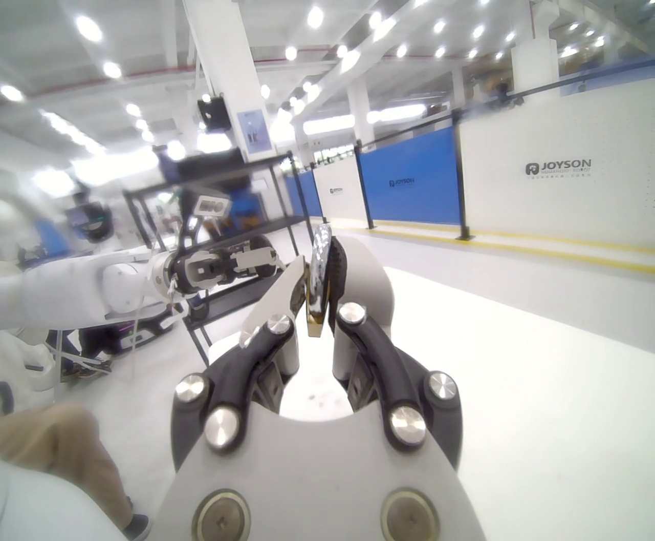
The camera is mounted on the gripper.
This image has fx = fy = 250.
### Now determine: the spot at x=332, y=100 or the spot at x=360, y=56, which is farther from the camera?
the spot at x=332, y=100

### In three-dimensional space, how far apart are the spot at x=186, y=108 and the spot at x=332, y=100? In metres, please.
~2.84 m

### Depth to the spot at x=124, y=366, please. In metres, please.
~1.74 m

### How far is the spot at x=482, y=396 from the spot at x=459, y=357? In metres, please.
~0.08 m

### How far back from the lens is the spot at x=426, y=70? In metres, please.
~4.62 m

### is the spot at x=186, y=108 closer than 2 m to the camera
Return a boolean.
false

